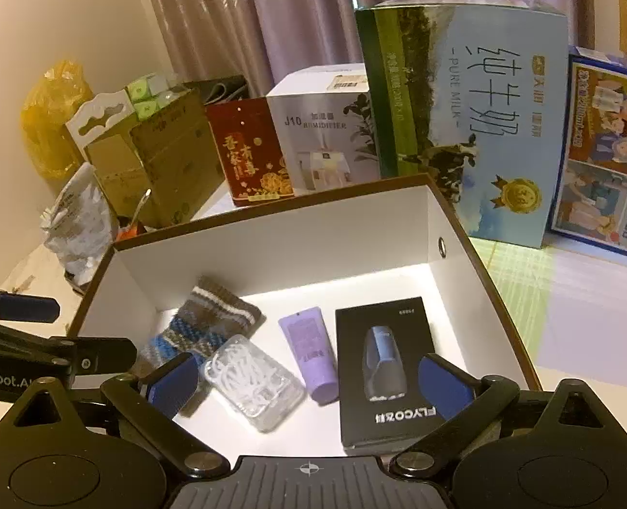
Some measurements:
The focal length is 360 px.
Between the black shaver box at (387, 371) and the striped knitted sock at (207, 323), the one that comes first in depth is the black shaver box.
Relative to the camera, the purple tube at (313, 352) sits at a depth of 31.4 cm.
The difference in camera distance, pixel (66, 210) minus pixel (357, 168), is 49.4 cm.
From the lens, pixel (509, 278) is about 35.6 cm away.
From where the picture was taken, pixel (325, 19) is about 114.0 cm away.
Relative to the camera, pixel (264, 334) sits at a depth of 37.1 cm.
Straight-line distance, pixel (509, 278) to pixel (325, 19): 120.7 cm.
The camera is separated from pixel (377, 475) by 5.2 cm.
